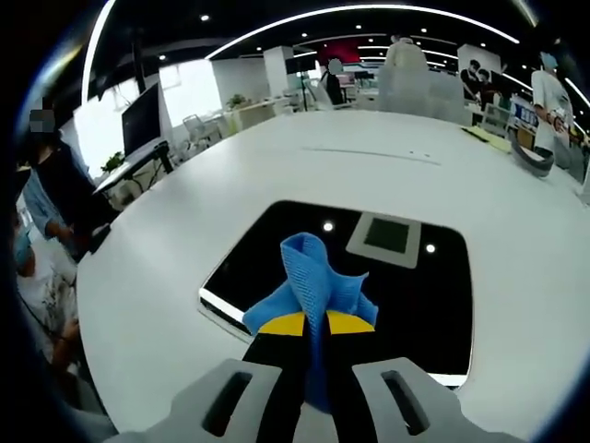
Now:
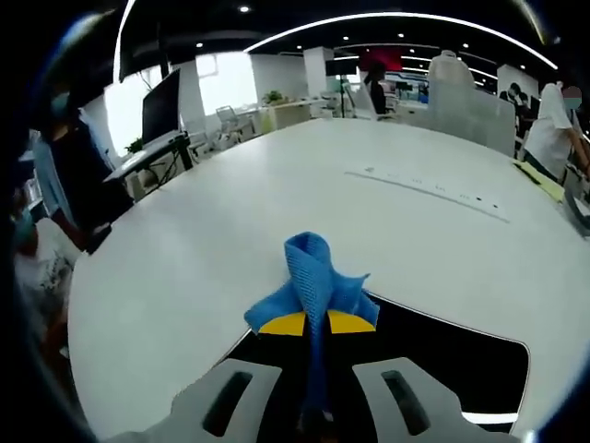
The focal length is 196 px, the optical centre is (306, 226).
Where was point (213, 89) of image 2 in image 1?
[178, 99]
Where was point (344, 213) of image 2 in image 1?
[306, 172]
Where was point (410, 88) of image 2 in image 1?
[372, 76]
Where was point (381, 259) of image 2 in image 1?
[333, 191]
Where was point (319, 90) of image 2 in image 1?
[281, 89]
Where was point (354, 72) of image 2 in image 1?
[314, 67]
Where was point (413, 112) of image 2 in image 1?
[373, 98]
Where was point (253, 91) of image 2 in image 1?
[216, 97]
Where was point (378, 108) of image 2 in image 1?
[335, 99]
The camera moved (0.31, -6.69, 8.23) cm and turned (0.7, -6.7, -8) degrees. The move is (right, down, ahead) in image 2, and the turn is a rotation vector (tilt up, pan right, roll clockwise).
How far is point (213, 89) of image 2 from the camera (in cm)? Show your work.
Match in image 1: (178, 99)
Lens distortion: too large to triangulate
Depth: about 341.4 cm
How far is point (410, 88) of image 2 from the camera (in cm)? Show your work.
Match in image 1: (372, 76)
Lens distortion: too large to triangulate
Depth: about 437.7 cm
